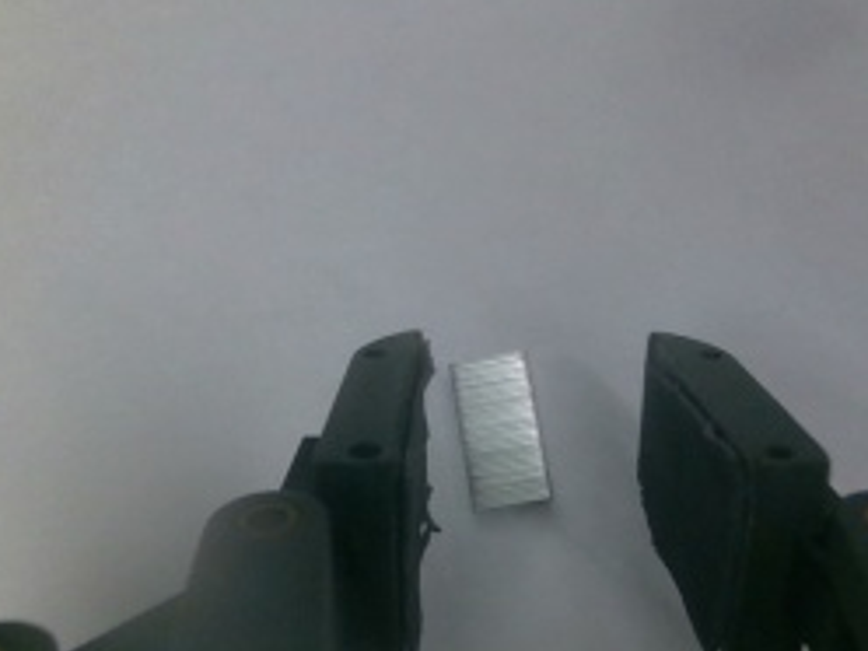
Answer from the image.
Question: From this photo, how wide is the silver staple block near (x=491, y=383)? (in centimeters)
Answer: 1.2 cm

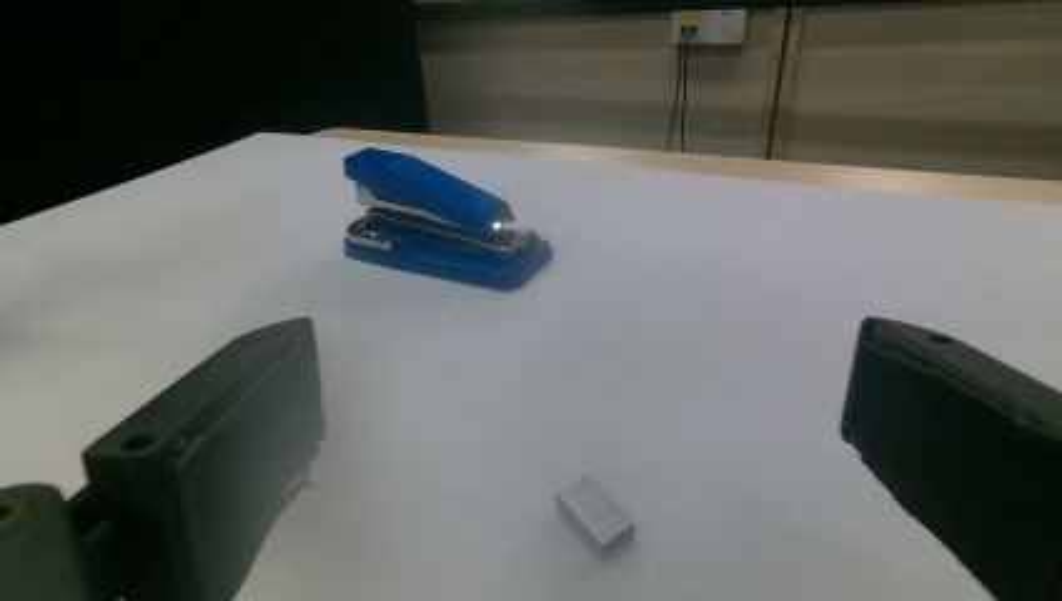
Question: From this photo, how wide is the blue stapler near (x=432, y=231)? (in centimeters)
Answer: 5.8 cm

